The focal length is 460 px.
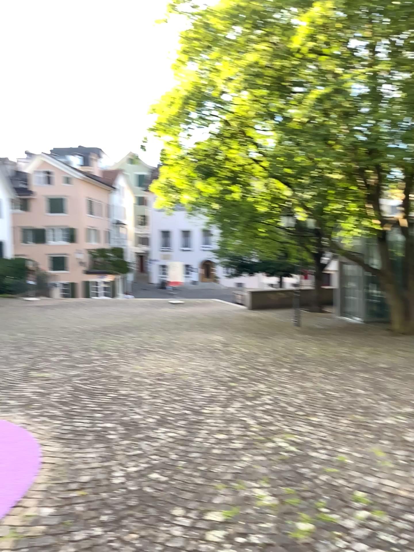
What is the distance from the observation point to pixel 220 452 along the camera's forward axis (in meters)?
3.34

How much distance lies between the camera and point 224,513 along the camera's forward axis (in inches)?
98.0

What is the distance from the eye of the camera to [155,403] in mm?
4758

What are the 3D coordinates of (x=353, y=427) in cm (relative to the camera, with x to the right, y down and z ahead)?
(123, 131, 381)

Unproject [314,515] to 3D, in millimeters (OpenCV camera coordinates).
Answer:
(580, 1310, 2445)

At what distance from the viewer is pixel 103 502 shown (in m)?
2.67

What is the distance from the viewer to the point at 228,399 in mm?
4805

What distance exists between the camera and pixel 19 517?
254cm

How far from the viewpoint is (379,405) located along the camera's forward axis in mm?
4422

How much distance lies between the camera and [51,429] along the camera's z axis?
4059 millimetres

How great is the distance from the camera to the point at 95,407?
473 centimetres

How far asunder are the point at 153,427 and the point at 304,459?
4.63 feet

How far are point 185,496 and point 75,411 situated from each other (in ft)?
7.36

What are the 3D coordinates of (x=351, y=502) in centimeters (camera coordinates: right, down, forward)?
(81, 130, 256)
